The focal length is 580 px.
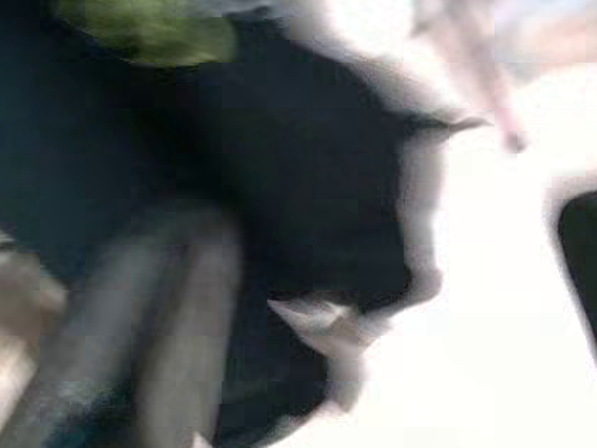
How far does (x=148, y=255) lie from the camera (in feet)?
0.236

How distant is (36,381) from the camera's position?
0.199 ft

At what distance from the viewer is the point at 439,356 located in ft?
2.675

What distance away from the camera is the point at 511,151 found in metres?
0.834

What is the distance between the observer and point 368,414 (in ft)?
2.693

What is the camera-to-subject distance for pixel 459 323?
0.815m
